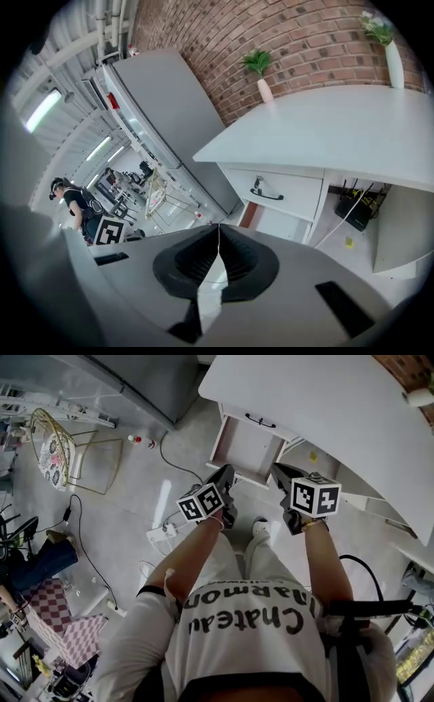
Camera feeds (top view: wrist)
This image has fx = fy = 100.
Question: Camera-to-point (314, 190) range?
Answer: 6.3 in

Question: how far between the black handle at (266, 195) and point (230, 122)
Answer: 28.0 in

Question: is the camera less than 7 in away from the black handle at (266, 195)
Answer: No

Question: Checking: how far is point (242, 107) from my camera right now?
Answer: 25.5 in

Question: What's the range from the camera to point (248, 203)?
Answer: 15.0 in

